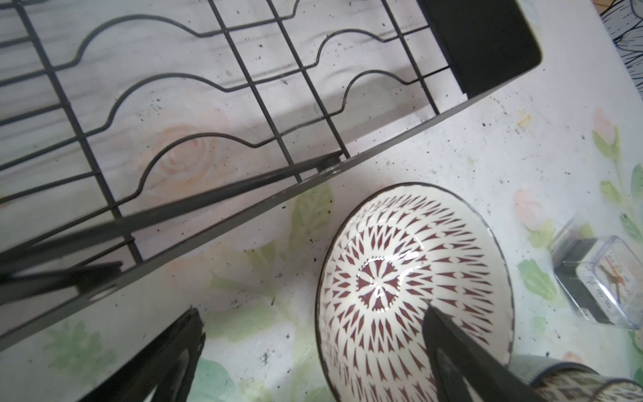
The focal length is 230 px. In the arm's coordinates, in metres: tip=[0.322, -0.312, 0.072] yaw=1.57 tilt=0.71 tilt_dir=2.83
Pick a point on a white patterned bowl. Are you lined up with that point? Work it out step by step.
White patterned bowl: at (400, 278)
Going straight down, the gripper lands at: (288, 295)
Gap right in the image ≈ 0.077 m
Gap up in the image ≈ 0.008 m
Image right, in the arm's axes = (cos(yaw), sin(yaw)) = (cos(1.57), sin(1.57)) = (0.001, 1.000)
Image up, in the arm's axes = (-sin(yaw), cos(yaw)) = (-1.000, 0.001)
Move = gap right · image right + gap up · image up = 0.077 · (0.001, 1.000) + 0.008 · (-1.000, 0.001) = (-0.008, 0.077) m
Target = tip + move = (0.322, -0.312) + (-0.008, 0.077) = (0.314, -0.235) m
Distance to move = √((-0.008)² + 0.077²) = 0.077 m
Lined up (within 0.02 m)? 0.077 ≥ 0.02, so no
